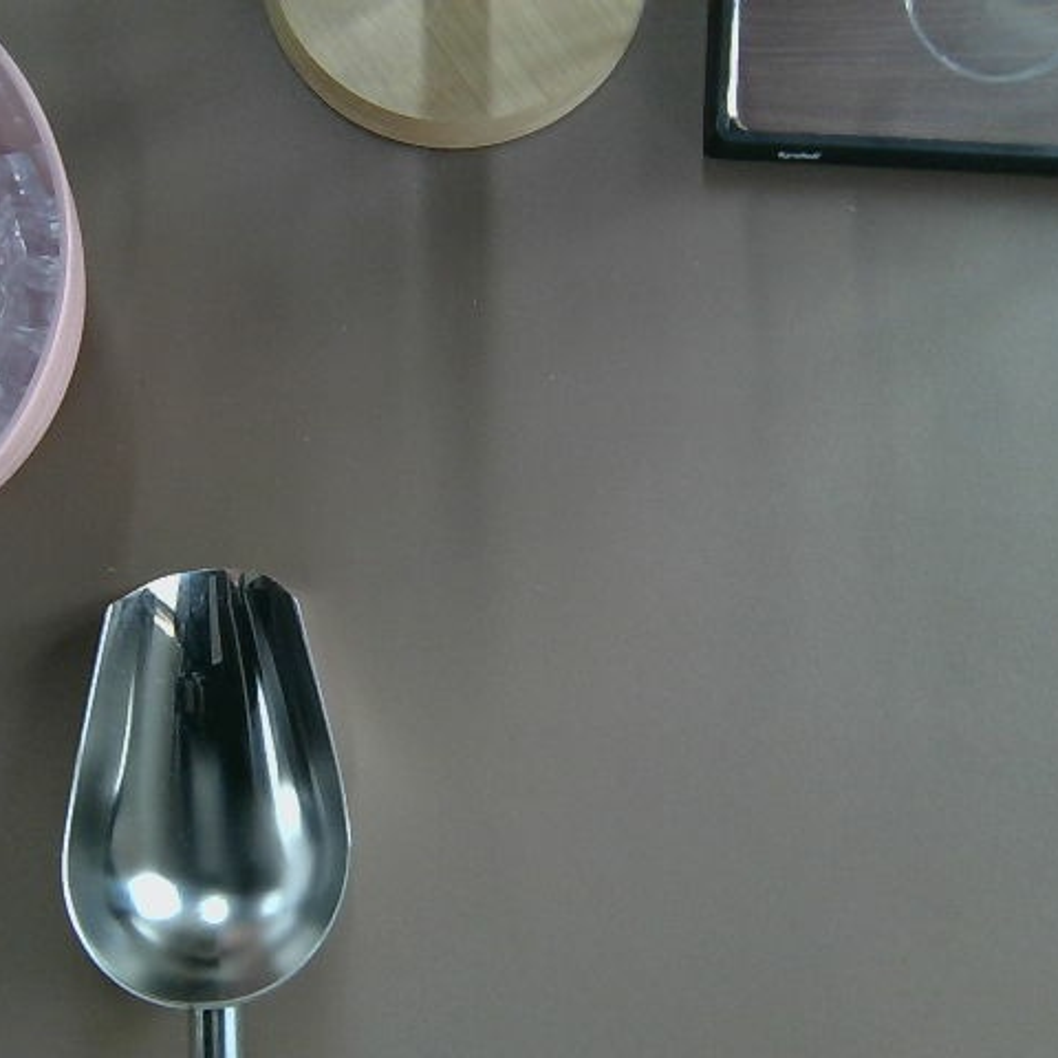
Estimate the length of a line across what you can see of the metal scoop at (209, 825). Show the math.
Real size ≈ 14.6 cm
Endpoints: (187, 1007), (240, 576)
Apparent size = √((240 − 187)² + (1007 − 576)²) = 434 px
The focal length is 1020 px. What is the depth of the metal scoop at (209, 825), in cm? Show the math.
Depth = focal length × real size ÷ apparent size = 1020 × 14.6 ÷ 434 = 34.3 cm
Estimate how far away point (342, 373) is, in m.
0.391
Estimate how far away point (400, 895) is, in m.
0.377
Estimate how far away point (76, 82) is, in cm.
40.0
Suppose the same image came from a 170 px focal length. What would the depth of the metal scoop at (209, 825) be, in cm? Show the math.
Depth = focal length × real size ÷ apparent size = 170 × 14.6 ÷ 434 = 5.7 cm
